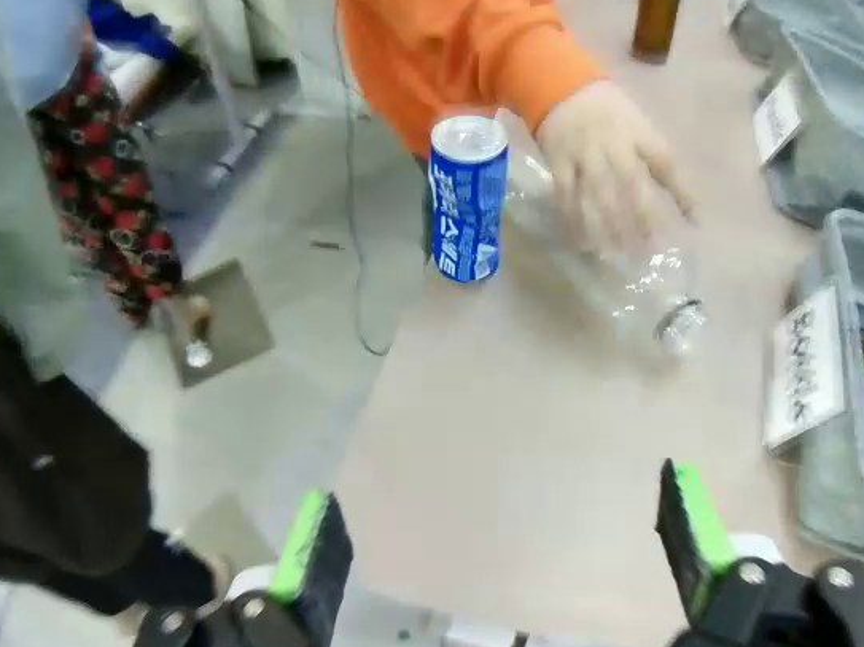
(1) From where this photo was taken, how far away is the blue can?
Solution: about 15.2in
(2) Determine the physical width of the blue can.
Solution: about 2.2in
